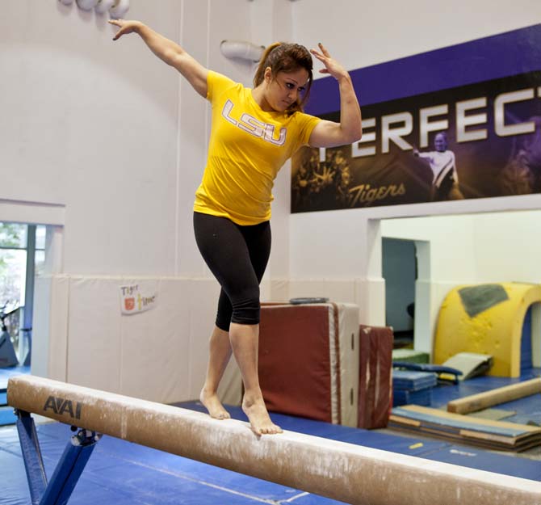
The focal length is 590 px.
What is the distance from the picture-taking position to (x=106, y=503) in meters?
3.36

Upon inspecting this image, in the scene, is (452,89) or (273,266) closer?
(452,89)

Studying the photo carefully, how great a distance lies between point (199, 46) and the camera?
6.74m

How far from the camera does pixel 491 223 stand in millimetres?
10664

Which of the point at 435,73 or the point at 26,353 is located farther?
the point at 26,353

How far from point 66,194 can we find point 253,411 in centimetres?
408

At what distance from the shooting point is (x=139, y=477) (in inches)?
152

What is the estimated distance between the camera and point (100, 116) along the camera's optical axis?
5.85 metres

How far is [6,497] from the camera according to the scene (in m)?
3.42

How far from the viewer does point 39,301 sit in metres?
5.51

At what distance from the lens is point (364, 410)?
18.8 ft

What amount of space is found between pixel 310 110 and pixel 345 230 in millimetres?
1515

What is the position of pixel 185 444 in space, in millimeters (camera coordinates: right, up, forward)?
(-322, -727, 2234)

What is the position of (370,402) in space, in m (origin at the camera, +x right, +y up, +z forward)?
(0.97, -1.46, 5.75)

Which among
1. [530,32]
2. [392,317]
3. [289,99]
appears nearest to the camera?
[289,99]

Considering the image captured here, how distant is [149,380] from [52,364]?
1.10m

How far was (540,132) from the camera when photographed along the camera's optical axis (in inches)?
209

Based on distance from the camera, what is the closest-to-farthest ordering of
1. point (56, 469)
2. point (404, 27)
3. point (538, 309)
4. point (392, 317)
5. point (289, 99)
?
point (289, 99)
point (56, 469)
point (404, 27)
point (538, 309)
point (392, 317)

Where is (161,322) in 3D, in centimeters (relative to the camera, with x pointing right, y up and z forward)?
(-115, -75, 627)

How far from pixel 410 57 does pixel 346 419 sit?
149 inches

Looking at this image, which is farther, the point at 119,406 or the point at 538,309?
the point at 538,309

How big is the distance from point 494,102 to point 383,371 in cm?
281

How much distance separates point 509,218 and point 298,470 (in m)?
9.60
